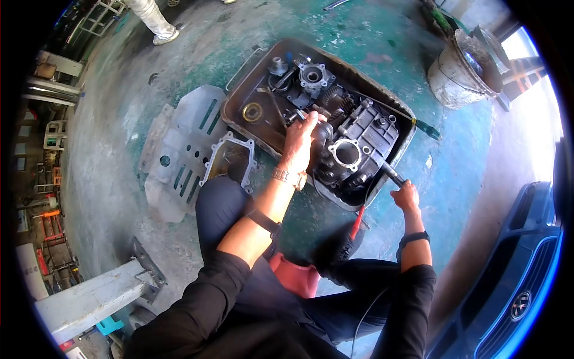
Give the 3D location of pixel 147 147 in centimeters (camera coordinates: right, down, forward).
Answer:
(-65.8, -17.1, 66.7)

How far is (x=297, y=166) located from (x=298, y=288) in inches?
16.34

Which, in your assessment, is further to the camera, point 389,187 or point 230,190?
point 389,187

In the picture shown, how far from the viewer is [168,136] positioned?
726 mm

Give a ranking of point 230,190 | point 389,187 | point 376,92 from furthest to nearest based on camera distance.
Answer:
point 389,187, point 376,92, point 230,190

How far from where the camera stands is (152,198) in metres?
0.74

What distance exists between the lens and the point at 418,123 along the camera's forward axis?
0.49m

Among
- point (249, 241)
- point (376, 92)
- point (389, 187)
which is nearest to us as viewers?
point (249, 241)

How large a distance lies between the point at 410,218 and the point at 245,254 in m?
0.38

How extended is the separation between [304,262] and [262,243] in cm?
45.0

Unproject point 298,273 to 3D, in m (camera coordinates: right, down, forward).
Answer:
(0.039, 0.326, 0.610)

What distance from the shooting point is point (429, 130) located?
1.504 feet

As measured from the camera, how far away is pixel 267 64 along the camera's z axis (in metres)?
0.64

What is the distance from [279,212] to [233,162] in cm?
42.6

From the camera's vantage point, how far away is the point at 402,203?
16.80 inches

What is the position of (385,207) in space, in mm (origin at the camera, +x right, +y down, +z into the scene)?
(382, 95, 645)

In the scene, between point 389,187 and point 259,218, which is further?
point 389,187

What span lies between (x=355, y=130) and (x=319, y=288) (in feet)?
2.14

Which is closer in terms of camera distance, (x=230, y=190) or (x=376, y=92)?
(x=230, y=190)

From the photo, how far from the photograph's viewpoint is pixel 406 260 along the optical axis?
0.30m

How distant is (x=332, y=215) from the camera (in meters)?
0.68

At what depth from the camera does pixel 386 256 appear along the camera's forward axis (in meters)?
0.65

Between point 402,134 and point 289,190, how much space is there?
500 millimetres
